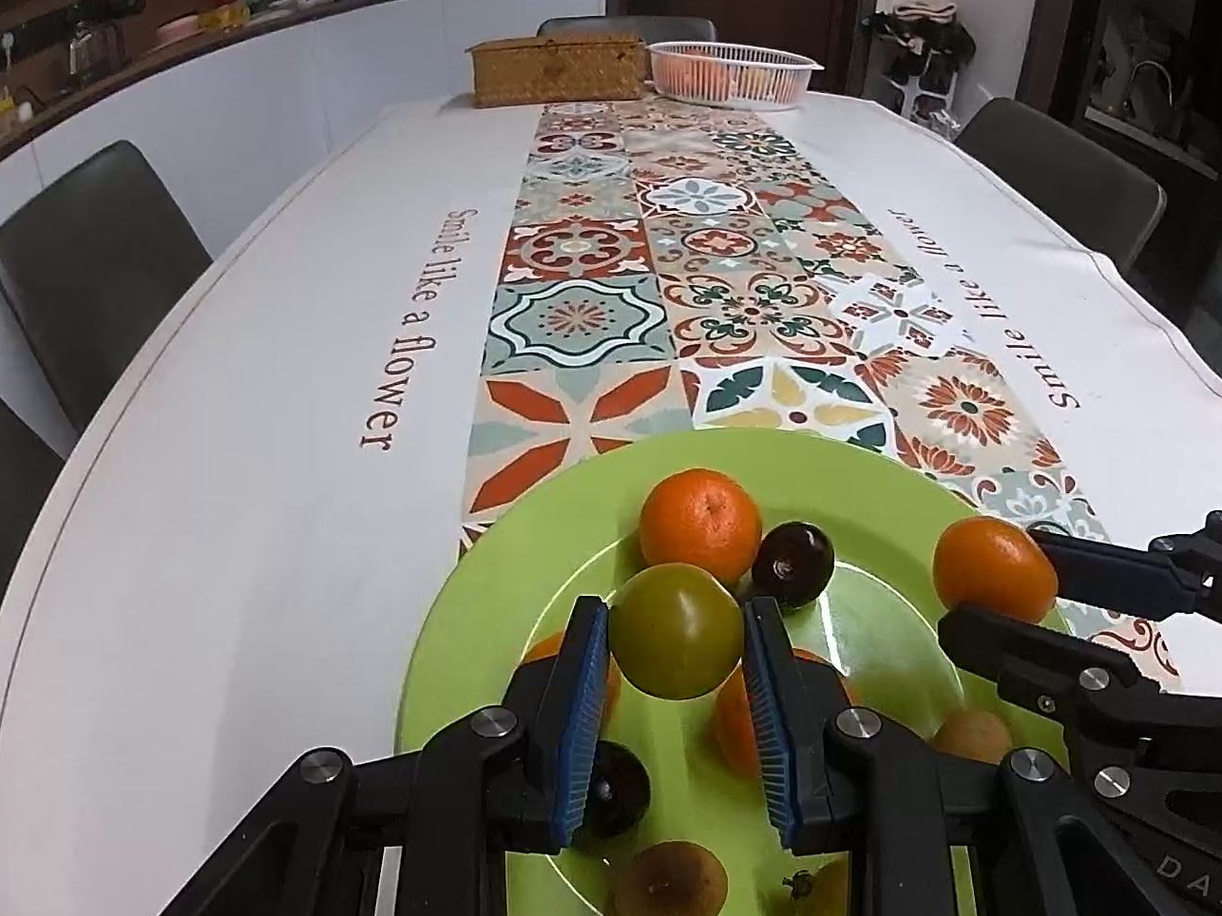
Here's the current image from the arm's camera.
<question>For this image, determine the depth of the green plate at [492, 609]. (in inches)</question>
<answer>Depth: 6.7 inches.</answer>
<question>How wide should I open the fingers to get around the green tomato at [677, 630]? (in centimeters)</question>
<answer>It measures about 2.7 centimeters.</answer>
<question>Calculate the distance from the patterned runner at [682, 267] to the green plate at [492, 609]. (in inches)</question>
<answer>10.3 inches</answer>
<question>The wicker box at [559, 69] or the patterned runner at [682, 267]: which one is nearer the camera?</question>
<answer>The patterned runner.</answer>
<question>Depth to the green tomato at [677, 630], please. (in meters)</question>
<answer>The camera is 0.108 meters from the green tomato at [677, 630].</answer>
